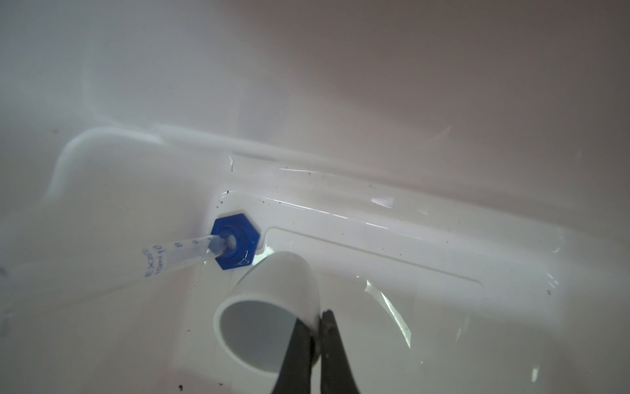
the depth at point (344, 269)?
Depth: 17.4 centimetres.

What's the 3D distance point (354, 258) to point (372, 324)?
I get 5.0 centimetres.

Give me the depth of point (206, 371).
18.0 centimetres.

